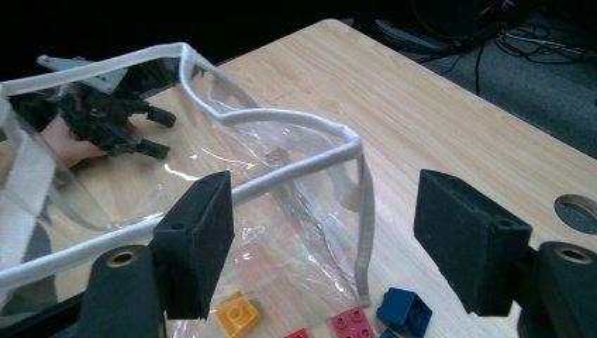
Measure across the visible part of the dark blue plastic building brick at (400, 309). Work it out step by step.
True size ≈ 4.2 cm
Opposite edges: (383, 301), (427, 323)
Size in the image = √((427 - 383)² + (323 - 301)²) = 49 px
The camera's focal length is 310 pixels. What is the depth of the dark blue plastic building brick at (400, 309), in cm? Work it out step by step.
Depth = focal length × true size / size in the image = 310 × 4.2 / 49 = 26.6 cm
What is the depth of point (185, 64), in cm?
22.1
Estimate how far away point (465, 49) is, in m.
1.567
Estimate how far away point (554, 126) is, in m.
1.217
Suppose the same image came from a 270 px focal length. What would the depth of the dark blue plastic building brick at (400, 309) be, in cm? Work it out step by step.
Depth = focal length × true size / size in the image = 270 × 4.2 / 49 = 23.1 cm
